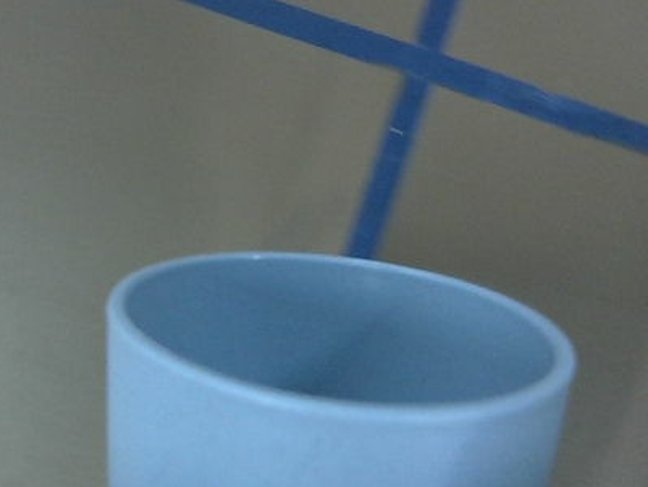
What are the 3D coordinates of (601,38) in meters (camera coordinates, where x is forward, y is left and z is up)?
(0.246, -0.087, 0.065)

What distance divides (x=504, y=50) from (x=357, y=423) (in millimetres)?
170

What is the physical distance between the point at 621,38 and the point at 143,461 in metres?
0.202

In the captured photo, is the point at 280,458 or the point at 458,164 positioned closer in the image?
the point at 280,458

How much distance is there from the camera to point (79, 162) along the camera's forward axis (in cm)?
23.3

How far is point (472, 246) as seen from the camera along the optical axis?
24.1 cm

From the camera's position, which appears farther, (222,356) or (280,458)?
(222,356)

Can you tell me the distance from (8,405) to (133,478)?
0.128 m

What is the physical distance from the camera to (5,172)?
231mm

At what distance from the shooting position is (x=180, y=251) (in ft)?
0.770

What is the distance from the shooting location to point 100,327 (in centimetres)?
23.2

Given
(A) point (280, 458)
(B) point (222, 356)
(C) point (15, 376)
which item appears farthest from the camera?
(C) point (15, 376)

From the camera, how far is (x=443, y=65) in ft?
0.794

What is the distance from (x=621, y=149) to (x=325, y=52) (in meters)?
0.098

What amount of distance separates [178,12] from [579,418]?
179 mm

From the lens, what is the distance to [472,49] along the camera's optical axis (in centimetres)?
24.3

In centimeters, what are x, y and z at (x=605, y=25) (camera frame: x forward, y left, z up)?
(24.6, -8.8, 6.9)

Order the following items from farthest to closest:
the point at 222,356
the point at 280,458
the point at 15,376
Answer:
1. the point at 15,376
2. the point at 222,356
3. the point at 280,458

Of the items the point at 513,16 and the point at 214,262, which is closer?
the point at 214,262

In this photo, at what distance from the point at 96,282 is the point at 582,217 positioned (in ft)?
0.506

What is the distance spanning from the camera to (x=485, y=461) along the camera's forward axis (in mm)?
118

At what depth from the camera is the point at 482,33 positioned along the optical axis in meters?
0.243

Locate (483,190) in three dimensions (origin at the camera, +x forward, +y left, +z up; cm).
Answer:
(24.2, -5.0, 1.7)
